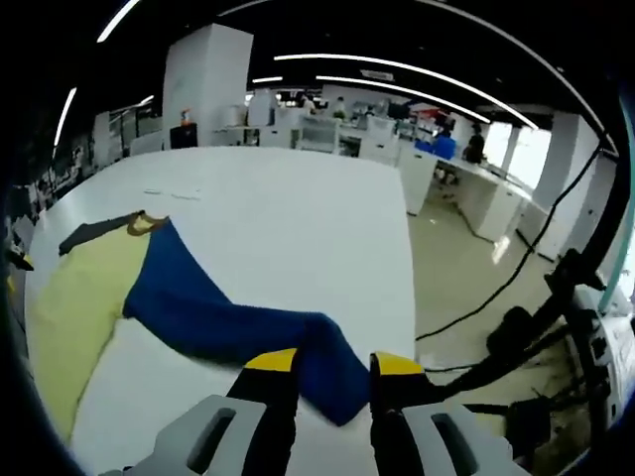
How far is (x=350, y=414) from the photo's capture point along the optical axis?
0.410 ft

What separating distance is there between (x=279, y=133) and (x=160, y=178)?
6.146 feet

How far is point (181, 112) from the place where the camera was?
1893mm

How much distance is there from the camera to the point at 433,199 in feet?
8.994

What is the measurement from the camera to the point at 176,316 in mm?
166

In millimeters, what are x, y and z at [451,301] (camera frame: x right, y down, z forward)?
(899, 356, 1303)

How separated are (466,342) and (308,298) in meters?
1.330

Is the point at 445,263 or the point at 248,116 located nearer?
the point at 445,263

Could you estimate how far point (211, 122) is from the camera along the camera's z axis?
225.8cm

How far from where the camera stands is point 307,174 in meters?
0.510

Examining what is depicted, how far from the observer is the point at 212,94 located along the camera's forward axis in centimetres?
203.7

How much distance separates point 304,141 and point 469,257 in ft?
6.824

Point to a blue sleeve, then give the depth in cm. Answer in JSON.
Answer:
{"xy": [228, 317], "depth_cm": 16.8}

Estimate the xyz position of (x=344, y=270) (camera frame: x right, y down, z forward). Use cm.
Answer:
(2.2, 2.2, 26.4)

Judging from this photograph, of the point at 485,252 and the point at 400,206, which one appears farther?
the point at 485,252

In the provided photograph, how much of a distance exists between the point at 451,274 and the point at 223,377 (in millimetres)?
1795

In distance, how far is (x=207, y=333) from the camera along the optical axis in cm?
15.7

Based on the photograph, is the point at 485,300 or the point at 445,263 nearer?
the point at 485,300
